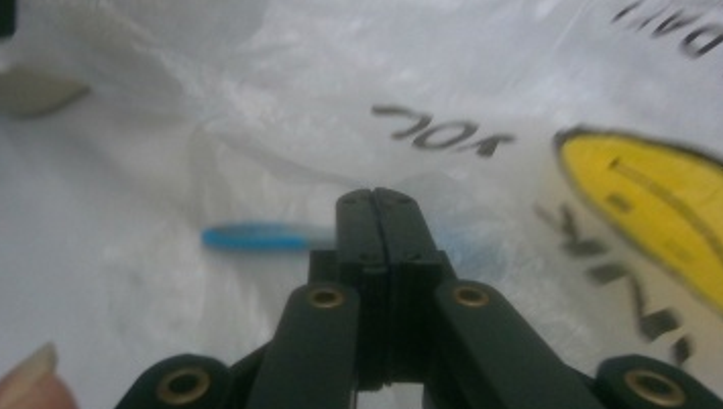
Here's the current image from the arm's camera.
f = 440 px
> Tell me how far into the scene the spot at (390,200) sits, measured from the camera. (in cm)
11.5 cm
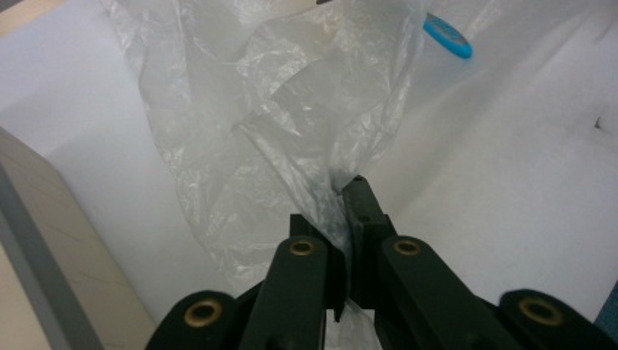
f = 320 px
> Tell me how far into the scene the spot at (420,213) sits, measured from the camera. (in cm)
18.9 cm
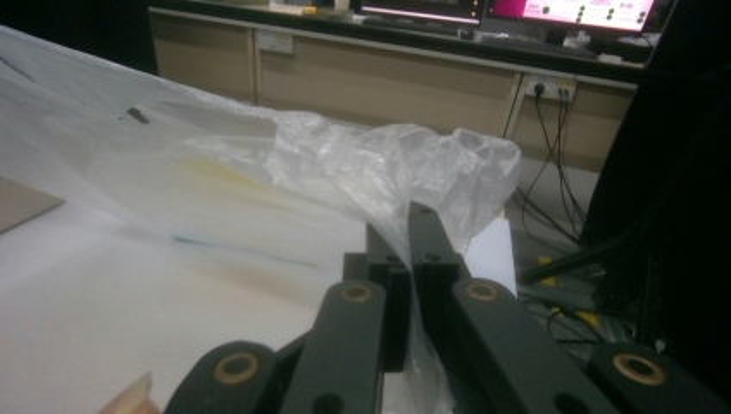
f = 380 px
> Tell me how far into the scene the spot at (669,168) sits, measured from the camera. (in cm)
110.3 cm
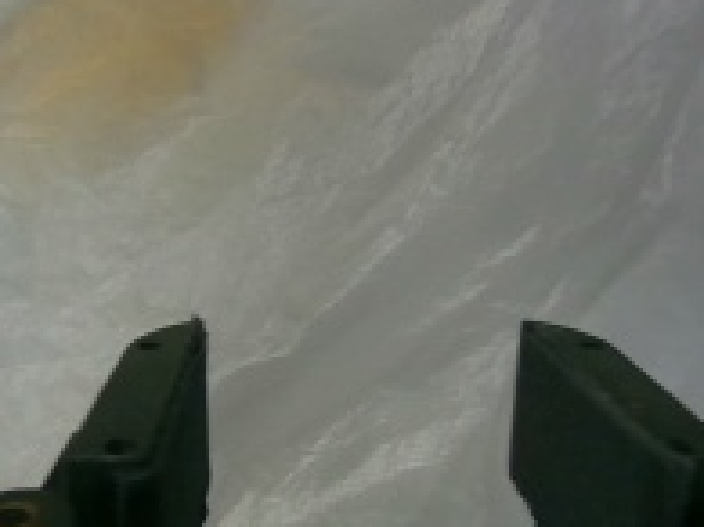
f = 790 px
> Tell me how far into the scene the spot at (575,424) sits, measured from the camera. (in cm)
9.0 cm
